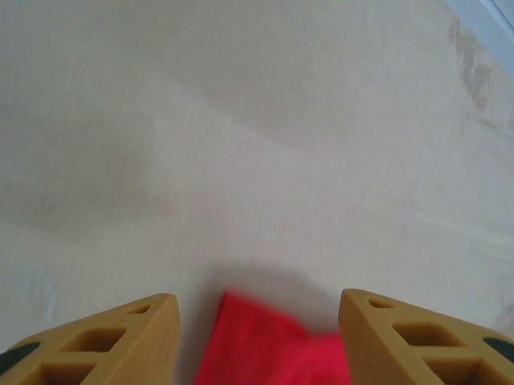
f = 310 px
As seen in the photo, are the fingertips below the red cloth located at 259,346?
no

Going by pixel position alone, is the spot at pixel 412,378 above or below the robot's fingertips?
below

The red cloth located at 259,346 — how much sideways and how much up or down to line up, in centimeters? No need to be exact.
right: 0; down: 5

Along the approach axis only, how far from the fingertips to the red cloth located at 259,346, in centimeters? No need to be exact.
2

